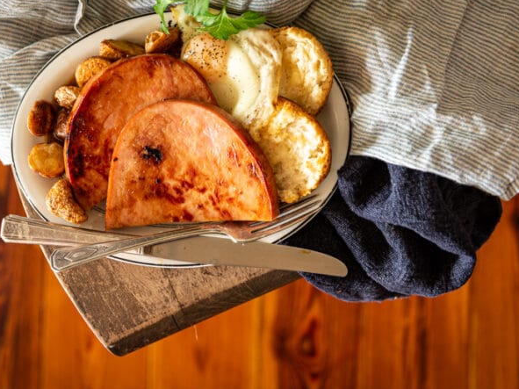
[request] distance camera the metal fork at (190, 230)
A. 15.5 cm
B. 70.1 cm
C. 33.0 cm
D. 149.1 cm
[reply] B
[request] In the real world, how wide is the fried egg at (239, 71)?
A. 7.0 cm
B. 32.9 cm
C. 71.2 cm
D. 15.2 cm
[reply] A
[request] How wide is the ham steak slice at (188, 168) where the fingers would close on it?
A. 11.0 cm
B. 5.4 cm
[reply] A
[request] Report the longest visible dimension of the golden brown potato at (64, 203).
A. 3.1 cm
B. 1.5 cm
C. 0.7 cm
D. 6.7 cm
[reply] A
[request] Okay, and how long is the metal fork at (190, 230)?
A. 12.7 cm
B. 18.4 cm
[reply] B
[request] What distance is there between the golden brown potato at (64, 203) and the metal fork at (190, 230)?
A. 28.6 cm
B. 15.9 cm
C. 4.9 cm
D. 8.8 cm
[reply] D
